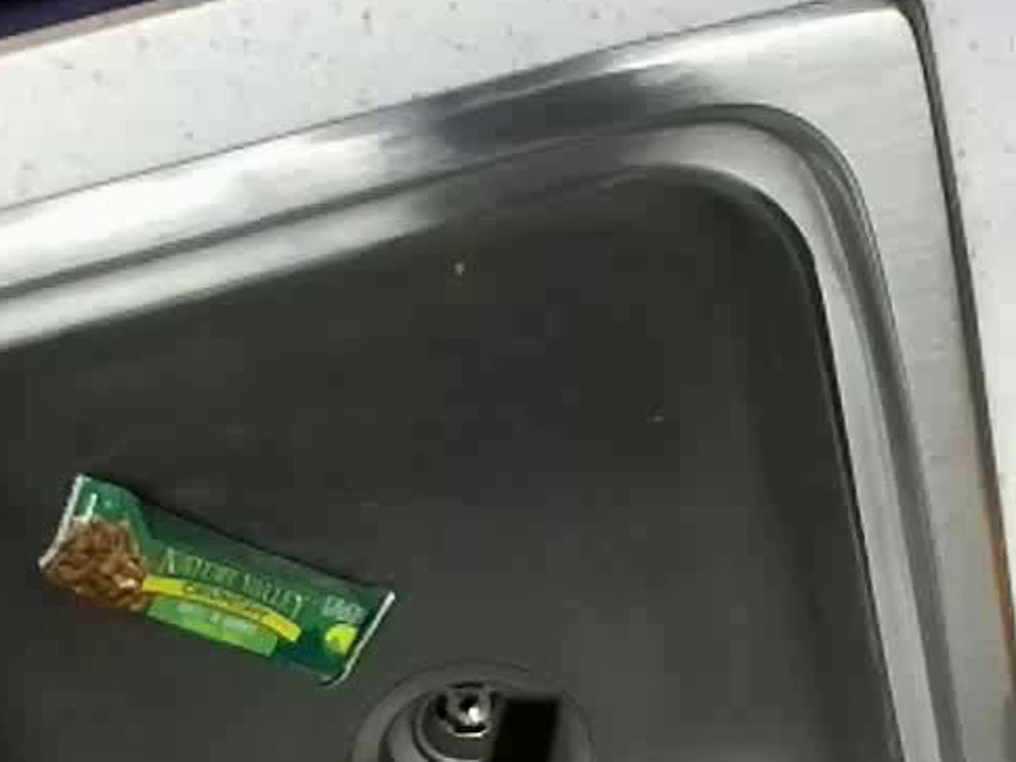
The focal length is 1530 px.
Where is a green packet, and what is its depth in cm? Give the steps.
Location: (135, 561)
Opposite edges: (60, 527), (363, 645)
Size in pixels = √((363 − 60)² + (645 − 527)²) = 325 px
Real size ≈ 13.3 cm
Depth = focal length × real size ÷ size in pixels = 1530 × 13.3 ÷ 325 = 62.6 cm
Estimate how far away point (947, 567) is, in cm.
56.3
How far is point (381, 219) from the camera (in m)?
0.472
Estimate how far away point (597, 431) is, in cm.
65.2
